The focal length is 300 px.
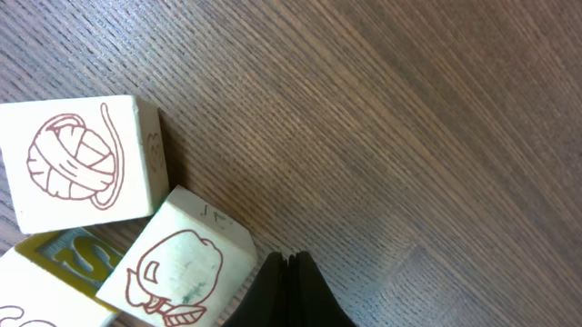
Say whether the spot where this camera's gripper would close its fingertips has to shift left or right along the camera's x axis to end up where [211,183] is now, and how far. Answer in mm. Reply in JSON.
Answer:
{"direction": "left", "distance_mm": 27}

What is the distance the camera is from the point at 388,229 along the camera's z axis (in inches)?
4.88

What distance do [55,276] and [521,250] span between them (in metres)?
0.18

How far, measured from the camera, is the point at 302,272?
77mm

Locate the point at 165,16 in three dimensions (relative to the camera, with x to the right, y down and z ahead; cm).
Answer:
(-4.1, -4.8, 9.6)

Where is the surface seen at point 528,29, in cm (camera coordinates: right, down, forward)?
(10.7, -6.1, 13.1)

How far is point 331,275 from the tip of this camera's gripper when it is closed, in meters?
0.03

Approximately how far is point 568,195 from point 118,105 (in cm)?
19.9

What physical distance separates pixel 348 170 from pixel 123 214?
79 mm

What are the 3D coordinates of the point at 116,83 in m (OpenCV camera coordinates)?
(-0.056, -0.026, 0.094)

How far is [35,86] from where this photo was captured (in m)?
0.09

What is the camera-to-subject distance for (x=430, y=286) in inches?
5.19

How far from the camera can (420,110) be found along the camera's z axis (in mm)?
122

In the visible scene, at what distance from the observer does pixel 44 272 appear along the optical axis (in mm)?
68

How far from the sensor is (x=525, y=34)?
13.1 cm

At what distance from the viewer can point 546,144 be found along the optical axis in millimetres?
141

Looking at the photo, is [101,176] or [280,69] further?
[280,69]

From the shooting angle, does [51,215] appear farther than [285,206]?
No

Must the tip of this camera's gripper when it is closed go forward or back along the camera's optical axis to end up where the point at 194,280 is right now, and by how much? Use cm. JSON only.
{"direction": "back", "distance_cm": 1.9}

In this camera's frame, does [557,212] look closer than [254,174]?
No

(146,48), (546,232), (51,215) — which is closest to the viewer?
(51,215)

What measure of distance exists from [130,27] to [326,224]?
9.7 cm

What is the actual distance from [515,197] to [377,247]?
7.4 centimetres

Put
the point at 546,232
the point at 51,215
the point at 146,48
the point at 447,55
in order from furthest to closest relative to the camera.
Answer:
the point at 546,232
the point at 447,55
the point at 146,48
the point at 51,215

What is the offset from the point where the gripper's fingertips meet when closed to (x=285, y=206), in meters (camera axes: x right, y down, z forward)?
(-0.002, -0.018, 0.016)

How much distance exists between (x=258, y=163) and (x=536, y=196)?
13.7 cm

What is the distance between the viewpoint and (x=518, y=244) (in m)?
0.14
